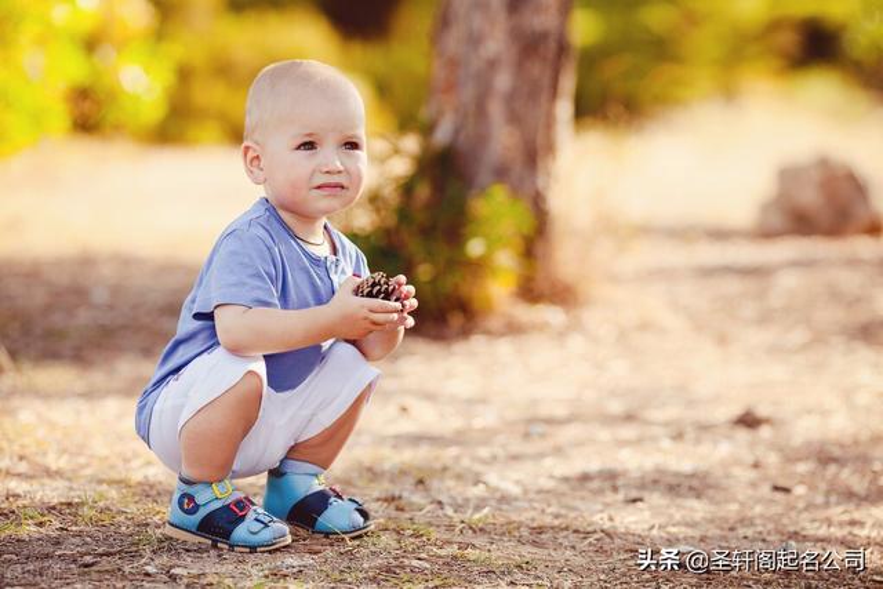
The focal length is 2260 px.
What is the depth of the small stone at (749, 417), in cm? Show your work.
Opposite edges: (731, 422), (770, 419)
Real span ~ 16.2 cm
Span in pixels = sqrt((770 - 731)**2 + (422 - 419)**2) = 39 px
Distance from the camera = focal length * real span / span in pixels = 2260 * 16.2 / 39 = 938.8 cm
